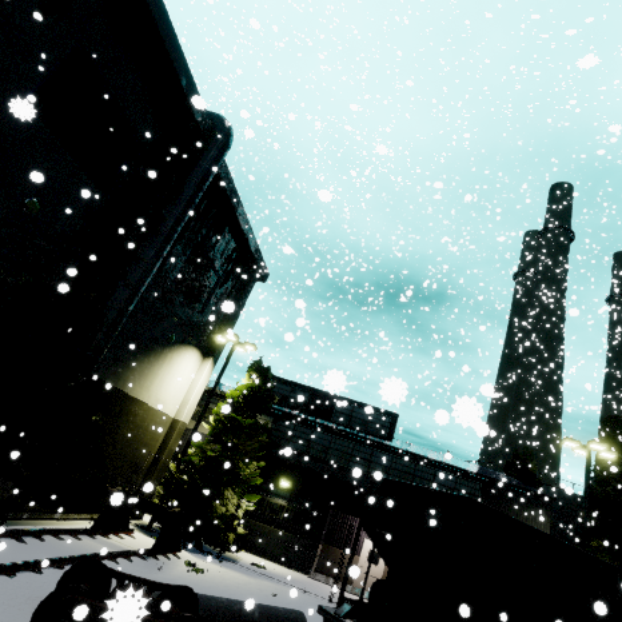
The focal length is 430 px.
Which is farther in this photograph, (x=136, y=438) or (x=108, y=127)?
(x=136, y=438)

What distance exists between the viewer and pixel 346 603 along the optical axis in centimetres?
938

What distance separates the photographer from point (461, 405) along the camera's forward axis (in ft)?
6.74

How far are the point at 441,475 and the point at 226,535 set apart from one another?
1654 cm

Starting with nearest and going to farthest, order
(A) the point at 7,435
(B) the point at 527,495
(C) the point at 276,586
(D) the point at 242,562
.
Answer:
(A) the point at 7,435, (C) the point at 276,586, (D) the point at 242,562, (B) the point at 527,495

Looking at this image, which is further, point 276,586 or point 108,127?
point 276,586

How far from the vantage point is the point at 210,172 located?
57.9 ft

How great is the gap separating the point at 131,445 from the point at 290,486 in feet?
30.5

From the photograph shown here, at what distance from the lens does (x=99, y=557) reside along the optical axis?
44.5 ft

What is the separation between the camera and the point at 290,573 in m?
22.9

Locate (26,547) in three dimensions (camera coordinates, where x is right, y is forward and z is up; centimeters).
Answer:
(-758, 1267, -633)

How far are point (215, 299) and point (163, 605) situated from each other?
21.5 meters

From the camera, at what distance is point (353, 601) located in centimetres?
1005

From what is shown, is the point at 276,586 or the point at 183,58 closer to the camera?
the point at 183,58

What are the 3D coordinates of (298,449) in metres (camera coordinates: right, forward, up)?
(-0.67, 26.85, -8.42)

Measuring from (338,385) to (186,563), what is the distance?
58.3 feet

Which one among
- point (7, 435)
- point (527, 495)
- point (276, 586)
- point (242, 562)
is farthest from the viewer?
point (527, 495)

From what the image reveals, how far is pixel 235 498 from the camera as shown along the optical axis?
72.8ft

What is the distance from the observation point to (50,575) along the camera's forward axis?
11.2m

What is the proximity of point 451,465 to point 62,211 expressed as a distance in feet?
75.4

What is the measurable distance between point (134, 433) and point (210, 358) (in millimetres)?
5945

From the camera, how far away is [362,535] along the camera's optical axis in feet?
85.4

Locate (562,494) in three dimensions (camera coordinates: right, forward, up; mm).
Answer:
(29401, 48025, -21380)
